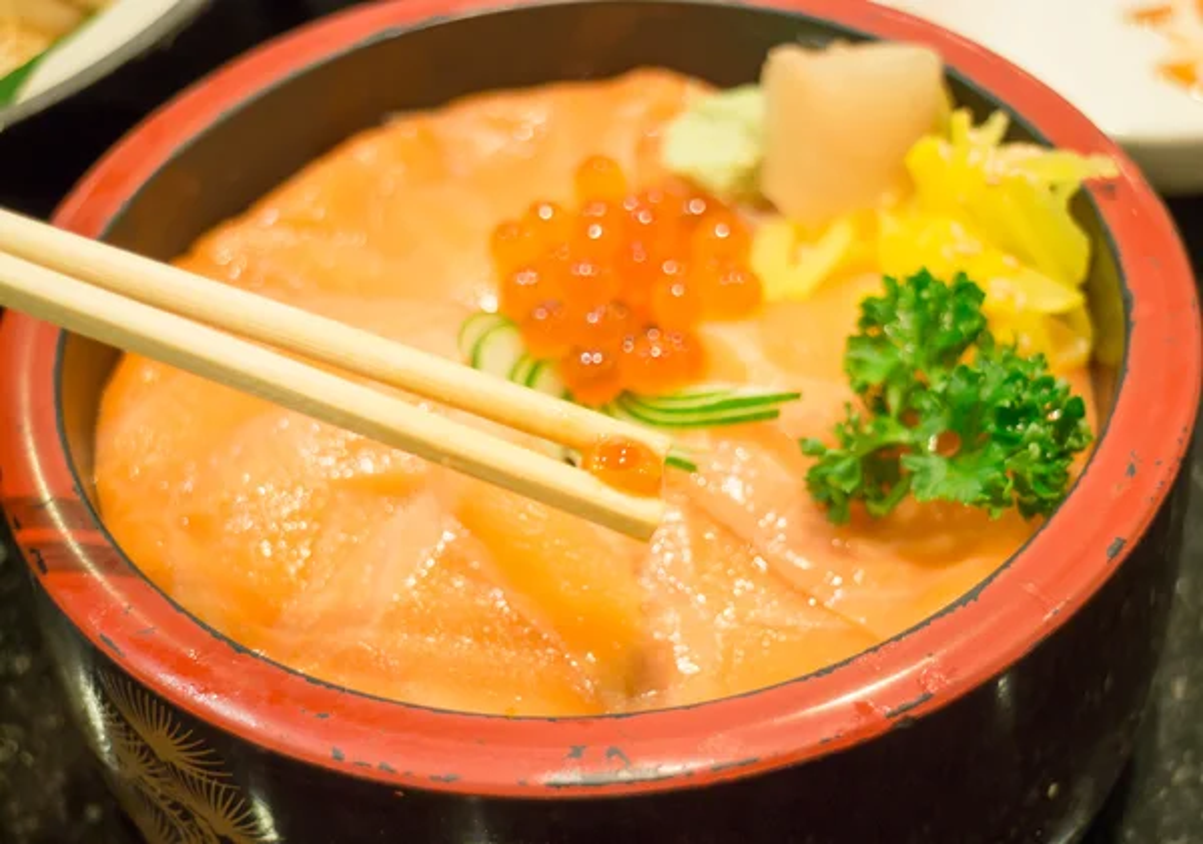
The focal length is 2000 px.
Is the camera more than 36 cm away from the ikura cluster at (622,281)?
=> No
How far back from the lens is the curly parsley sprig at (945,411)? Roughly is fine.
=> 24 cm
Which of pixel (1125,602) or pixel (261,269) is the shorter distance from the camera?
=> Pixel (1125,602)
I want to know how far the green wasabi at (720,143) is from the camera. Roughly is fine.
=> 29 cm
